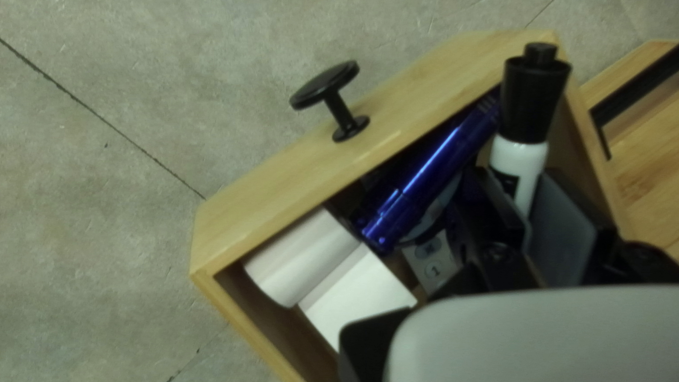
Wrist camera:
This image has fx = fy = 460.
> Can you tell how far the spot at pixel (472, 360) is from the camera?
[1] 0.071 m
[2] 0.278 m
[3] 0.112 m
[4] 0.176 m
1
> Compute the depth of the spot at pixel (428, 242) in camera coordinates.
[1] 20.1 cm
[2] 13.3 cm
1
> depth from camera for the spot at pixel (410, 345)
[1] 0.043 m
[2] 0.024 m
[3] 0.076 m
3
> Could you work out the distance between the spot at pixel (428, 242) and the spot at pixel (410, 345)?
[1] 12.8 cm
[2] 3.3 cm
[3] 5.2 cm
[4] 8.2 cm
1
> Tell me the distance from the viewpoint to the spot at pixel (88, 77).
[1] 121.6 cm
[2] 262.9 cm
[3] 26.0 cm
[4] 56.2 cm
3
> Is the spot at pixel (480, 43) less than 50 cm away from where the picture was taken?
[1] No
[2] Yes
2
